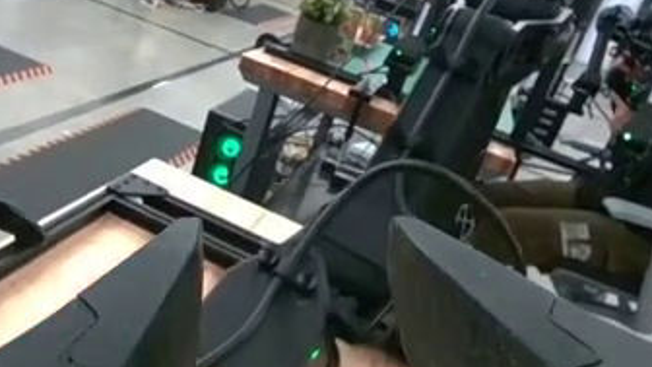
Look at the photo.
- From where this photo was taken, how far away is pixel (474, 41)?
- 1.4 ft
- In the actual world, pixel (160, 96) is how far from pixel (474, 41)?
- 11.4 ft
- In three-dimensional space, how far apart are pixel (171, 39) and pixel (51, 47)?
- 3.9 ft
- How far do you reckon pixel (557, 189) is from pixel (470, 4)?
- 6.0 ft
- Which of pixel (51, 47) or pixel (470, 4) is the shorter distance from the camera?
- pixel (470, 4)
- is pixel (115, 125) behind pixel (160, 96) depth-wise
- no
